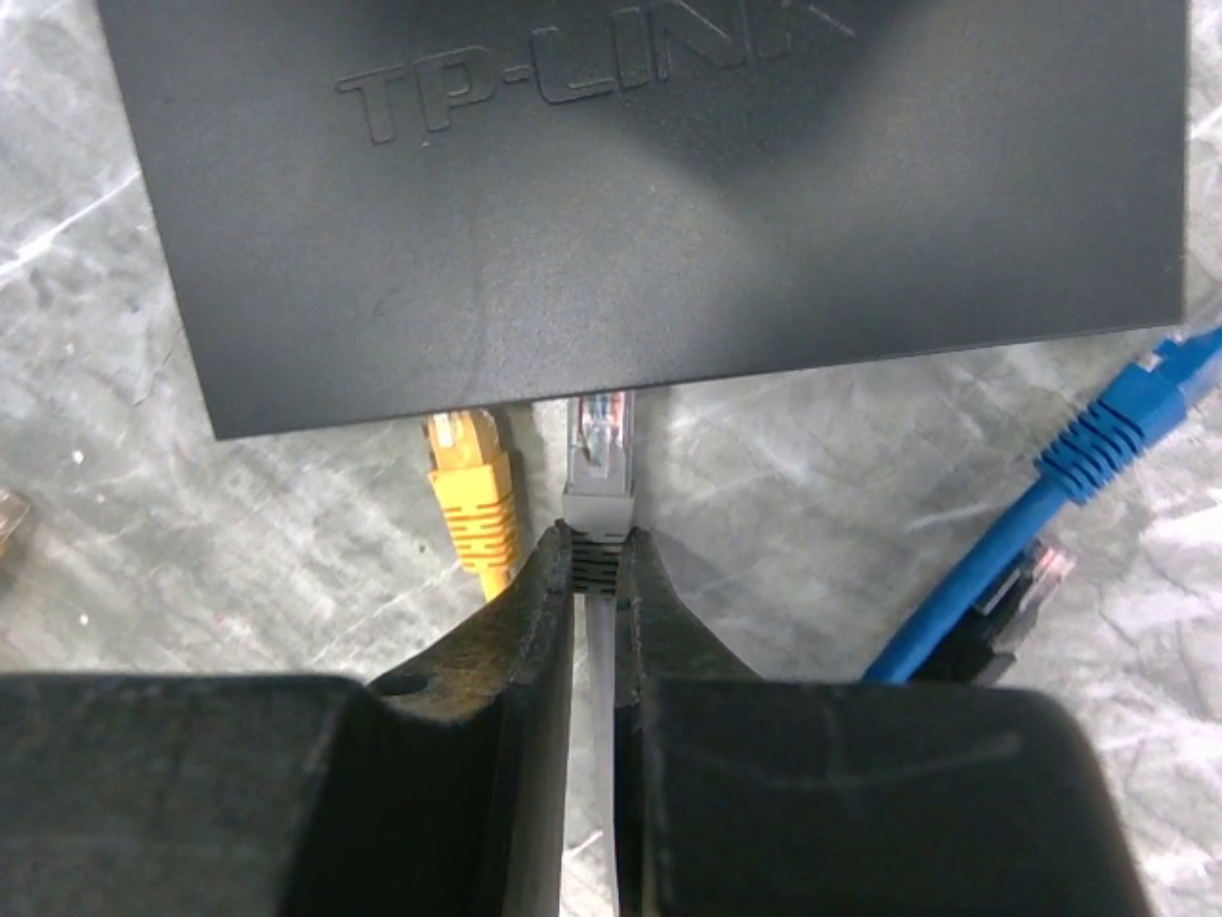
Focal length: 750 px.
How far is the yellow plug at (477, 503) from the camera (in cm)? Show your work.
True size ≈ 1.3 cm
Endpoints: (443, 510), (512, 498)
Apparent size = √((512 - 443)² + (510 - 498)²) = 70 px
Distance from the camera = focal length × true size / apparent size = 750 × 1.3 / 70 = 13.9 cm
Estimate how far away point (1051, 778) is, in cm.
3.1
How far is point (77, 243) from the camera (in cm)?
16.3
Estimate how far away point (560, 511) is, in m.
0.155
